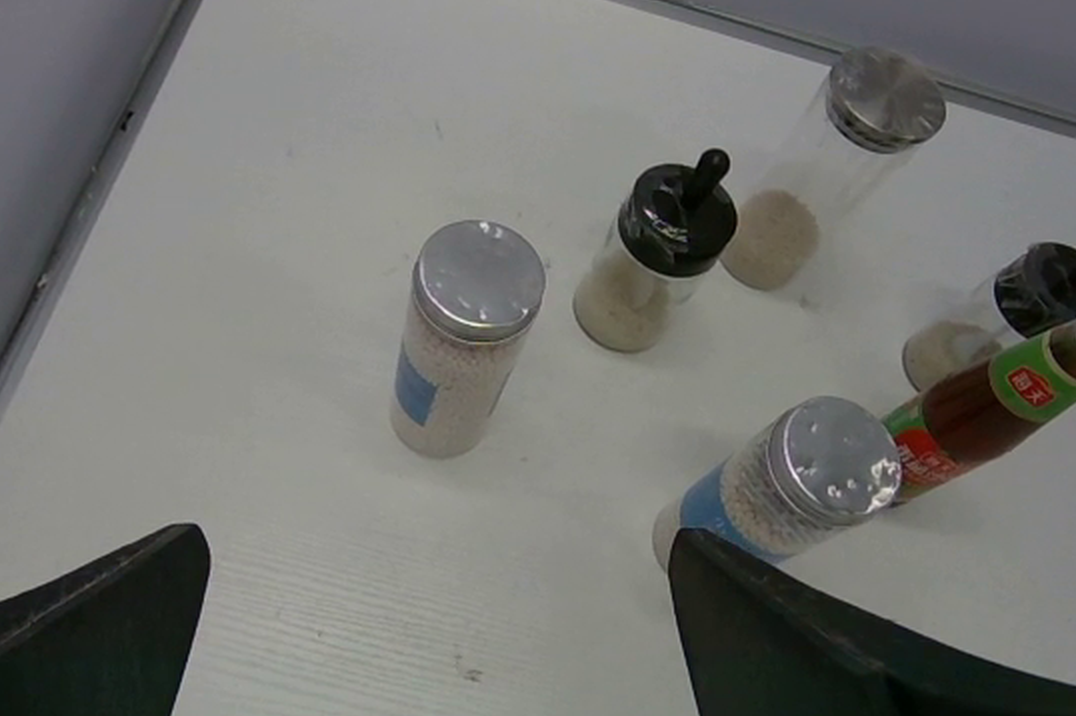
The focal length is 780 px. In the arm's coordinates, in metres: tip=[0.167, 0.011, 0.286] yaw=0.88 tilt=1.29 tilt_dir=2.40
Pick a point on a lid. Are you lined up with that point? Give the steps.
Lid: pixel (479, 273)
Spot straight below the gripper: (365, 690)
Offset right in the picture ≈ 0.033 m
Offset up in the picture ≈ 0.157 m
Picture right, in the arm's axes = (cos(yaw), sin(yaw)) = (cos(0.88), sin(0.88)) = (0.637, 0.771)
Picture up, in the arm's axes = (-sin(yaw), cos(yaw)) = (-0.771, 0.637)
Move = offset right * picture right + offset up * picture up = 0.033 * (0.637, 0.771) + 0.157 * (-0.771, 0.637) = (-0.100, 0.125) m
New position = tip + move = (0.167, 0.011) + (-0.100, 0.125) = (0.067, 0.136) m
Length of the move = sqrt((-0.100)^2 + 0.125^2) = 0.160 m
Lined up (within 0.02 m)? 0.160 >= 0.02, so no
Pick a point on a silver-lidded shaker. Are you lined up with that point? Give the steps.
Silver-lidded shaker: pixel (821, 473)
Spot straight below the gripper: (365, 690)
Offset right in the picture ≈ 0.178 m
Offset up in the picture ≈ 0.075 m
Picture right, in the arm's axes = (cos(yaw), sin(yaw)) = (cos(0.88), sin(0.88)) = (0.637, 0.771)
Picture up, in the arm's axes = (-sin(yaw), cos(yaw)) = (-0.771, 0.637)
Move = offset right * picture right + offset up * picture up = 0.178 * (0.637, 0.771) + 0.075 * (-0.771, 0.637) = (0.056, 0.185) m
New position = tip + move = (0.167, 0.011) + (0.056, 0.185) = (0.223, 0.196) m
Length of the move = sqrt(0.056^2 + 0.185^2) = 0.193 m
Lined up (within 0.02 m)? 0.193 >= 0.02, so no
